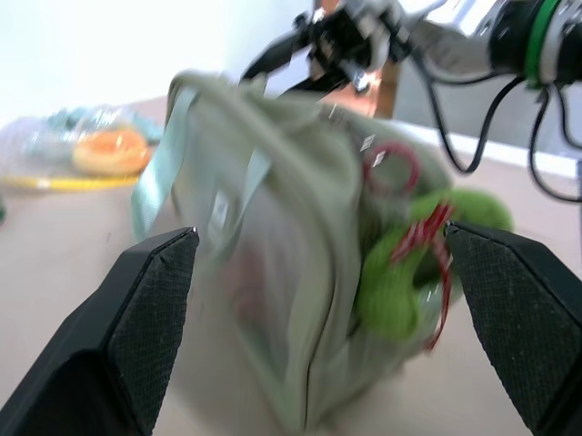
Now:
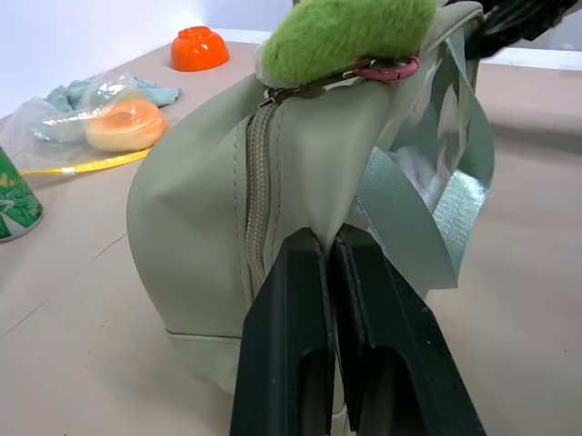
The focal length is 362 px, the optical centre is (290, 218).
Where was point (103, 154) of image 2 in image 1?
[83, 175]
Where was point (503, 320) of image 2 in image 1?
[417, 393]
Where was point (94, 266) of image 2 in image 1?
[33, 276]
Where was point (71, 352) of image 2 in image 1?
out of view
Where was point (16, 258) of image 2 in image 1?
out of view
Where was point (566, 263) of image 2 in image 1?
hidden
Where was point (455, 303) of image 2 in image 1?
hidden
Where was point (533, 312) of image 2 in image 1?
[449, 390]
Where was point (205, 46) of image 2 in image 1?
hidden
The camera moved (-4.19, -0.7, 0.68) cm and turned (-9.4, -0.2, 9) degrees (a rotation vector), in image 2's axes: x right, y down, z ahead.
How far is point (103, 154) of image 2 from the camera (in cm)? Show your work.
Same point in image 1: (83, 175)
Lens distortion: small
Without the rotation = (83, 175) rotated by (9.4, 0.2, -9) degrees = (70, 148)
Parallax in x = 70 − 103 = -33 px
Pixels from centre = 70 − 290 = -220 px
Depth = (focal length × move right − pixels from centre × move ahead) / parallax = (362 × (-4.19) − (-220) × 0.68) / (-33) = (-1516.78 − (-149.6)) / (-33) = -1367.18 / (-33) = 41.4 cm
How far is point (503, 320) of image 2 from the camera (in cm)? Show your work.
Same point in image 1: (417, 393)
Lens distortion: small
Without the rotation = (417, 393) rotated by (9.4, 0.2, -9) degrees = (431, 305)
Parallax in x = 431 − 503 = -72 px
Pixels from centre = 431 − 290 = 141 px
Depth = (focal length × move right − pixels from centre × move ahead) / parallax = (362 × (-4.19) − 141 × 0.68) / (-72) = (-1516.78 − 95.88) / (-72) = -1612.66 / (-72) = 22.4 cm
